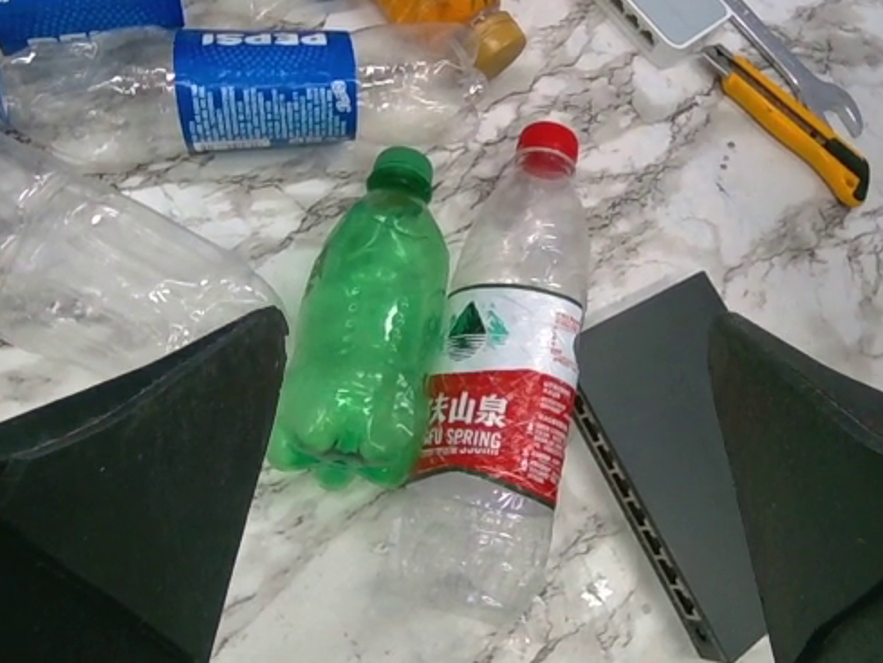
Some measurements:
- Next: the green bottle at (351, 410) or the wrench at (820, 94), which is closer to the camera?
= green bottle
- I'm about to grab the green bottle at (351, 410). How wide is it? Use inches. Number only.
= 2.3
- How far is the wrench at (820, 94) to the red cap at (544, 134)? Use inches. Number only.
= 9.8
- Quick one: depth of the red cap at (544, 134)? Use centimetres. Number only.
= 36.2
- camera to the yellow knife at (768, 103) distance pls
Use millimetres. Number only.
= 466
